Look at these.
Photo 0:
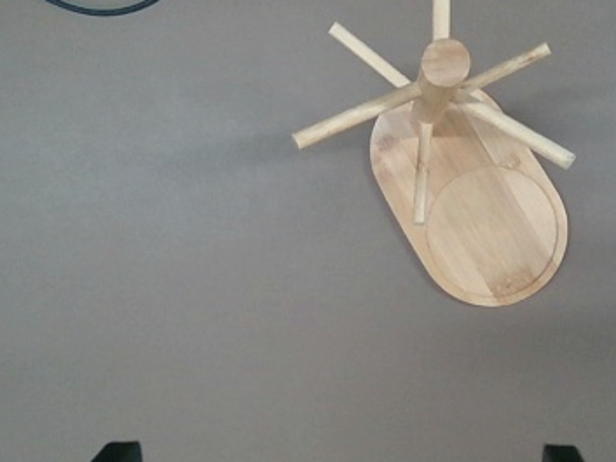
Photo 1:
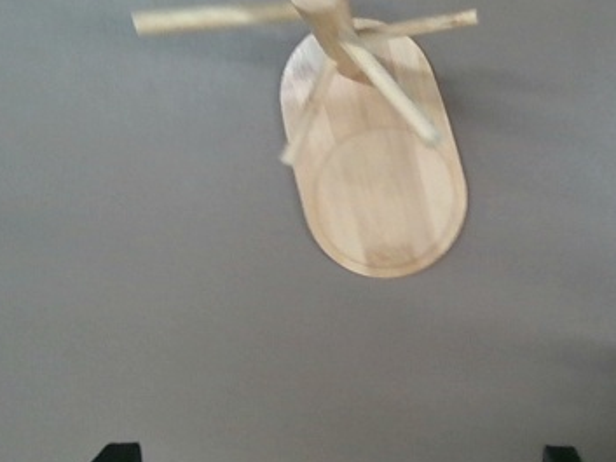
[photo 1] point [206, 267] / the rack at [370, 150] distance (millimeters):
176
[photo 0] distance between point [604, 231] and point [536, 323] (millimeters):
106
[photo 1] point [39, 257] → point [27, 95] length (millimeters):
140
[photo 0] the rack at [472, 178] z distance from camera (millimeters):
601
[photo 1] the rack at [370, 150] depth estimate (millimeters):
567
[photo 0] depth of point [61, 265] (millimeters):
663
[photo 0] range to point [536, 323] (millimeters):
611
